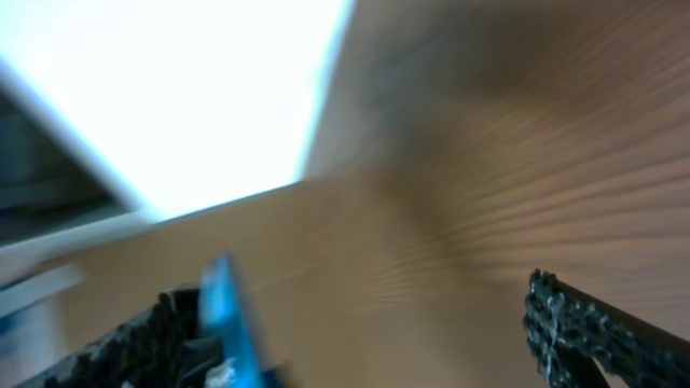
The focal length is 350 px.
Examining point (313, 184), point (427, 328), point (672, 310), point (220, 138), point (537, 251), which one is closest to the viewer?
point (672, 310)

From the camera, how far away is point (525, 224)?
24.9 centimetres

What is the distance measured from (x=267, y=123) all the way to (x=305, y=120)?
0.07m

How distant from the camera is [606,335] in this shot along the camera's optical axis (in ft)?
0.23

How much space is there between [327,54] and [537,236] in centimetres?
33.9

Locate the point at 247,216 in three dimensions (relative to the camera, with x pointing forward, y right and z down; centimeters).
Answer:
(88.1, -23.8, 5.9)

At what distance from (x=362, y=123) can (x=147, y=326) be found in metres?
0.37

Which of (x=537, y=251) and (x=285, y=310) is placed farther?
(x=285, y=310)

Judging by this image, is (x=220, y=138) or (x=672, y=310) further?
(x=220, y=138)

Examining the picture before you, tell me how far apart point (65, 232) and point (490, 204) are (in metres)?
0.83

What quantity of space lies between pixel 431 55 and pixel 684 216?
19.4cm

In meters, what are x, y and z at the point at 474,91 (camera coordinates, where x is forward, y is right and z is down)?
(0.256, 0.098, -0.075)

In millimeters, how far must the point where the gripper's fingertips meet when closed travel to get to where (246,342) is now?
100

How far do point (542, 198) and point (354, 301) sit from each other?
0.48 meters

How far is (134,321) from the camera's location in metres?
0.08

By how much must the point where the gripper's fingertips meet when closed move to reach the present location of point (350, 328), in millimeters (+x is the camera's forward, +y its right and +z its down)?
(628, 19, 246)

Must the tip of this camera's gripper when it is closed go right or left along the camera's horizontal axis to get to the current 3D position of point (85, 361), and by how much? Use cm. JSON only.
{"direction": "left", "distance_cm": 4.8}

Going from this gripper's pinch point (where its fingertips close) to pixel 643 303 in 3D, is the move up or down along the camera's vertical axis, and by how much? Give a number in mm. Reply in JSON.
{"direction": "down", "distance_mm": 26}

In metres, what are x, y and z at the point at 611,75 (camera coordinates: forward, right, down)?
(0.175, 0.136, -0.059)

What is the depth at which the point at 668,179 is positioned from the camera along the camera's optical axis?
0.17 m

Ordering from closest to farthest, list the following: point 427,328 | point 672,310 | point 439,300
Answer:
point 672,310
point 439,300
point 427,328

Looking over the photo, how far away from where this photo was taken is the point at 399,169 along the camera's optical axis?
0.38m

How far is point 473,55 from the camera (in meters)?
0.25

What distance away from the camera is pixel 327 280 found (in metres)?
0.79

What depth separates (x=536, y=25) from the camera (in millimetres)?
202

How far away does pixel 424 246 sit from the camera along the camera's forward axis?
38.0 cm
